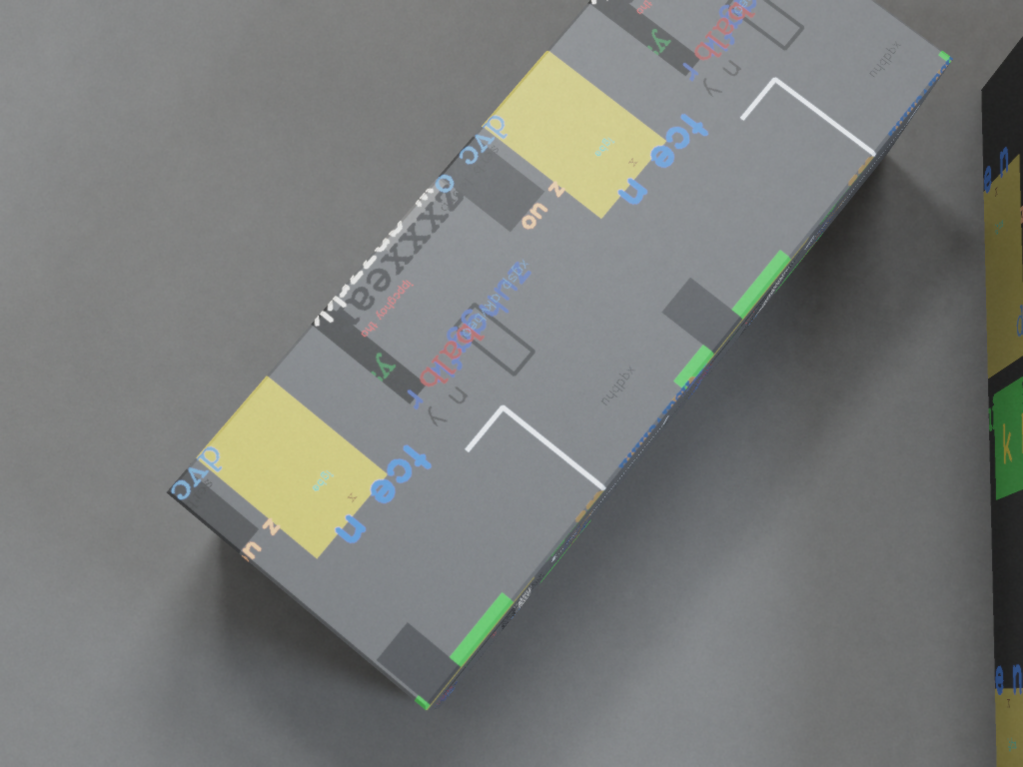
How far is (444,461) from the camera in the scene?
1.189 ft

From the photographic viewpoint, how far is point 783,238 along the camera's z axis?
37.2cm

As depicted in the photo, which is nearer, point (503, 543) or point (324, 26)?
point (503, 543)

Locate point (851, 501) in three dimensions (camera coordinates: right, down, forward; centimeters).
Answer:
(9.0, 3.1, 43.0)

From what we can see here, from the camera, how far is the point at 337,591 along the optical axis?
35.7 cm

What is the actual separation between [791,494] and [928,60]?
119 millimetres

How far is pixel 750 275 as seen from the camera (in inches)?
14.59

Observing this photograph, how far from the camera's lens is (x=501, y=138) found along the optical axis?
377 millimetres

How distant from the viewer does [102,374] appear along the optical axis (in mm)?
436

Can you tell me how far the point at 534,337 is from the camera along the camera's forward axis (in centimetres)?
36.8

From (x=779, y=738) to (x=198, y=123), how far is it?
22.8cm

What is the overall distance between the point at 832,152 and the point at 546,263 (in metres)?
0.071

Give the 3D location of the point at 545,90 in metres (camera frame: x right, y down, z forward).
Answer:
(0.008, -0.068, 0.379)

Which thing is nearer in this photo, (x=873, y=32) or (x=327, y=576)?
(x=327, y=576)

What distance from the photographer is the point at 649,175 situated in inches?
14.77

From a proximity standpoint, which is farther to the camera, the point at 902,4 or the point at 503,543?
the point at 902,4

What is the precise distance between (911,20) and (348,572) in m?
0.228
